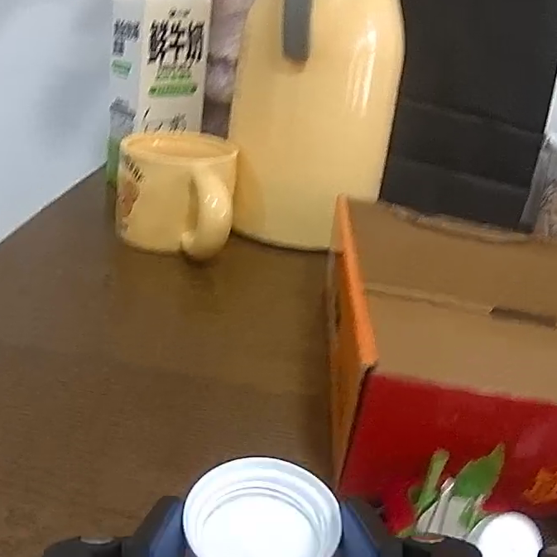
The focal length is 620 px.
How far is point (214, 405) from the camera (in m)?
0.33
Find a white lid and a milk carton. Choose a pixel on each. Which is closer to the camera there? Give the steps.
White lid: pixel (261, 543), depth ≈ 12.8 cm
Milk carton: pixel (161, 56), depth ≈ 51.7 cm
Depths: 12.8 < 51.7
Answer: white lid
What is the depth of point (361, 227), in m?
0.43
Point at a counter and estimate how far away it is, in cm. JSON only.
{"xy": [70, 377], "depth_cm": 32.9}
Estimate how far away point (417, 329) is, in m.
0.42
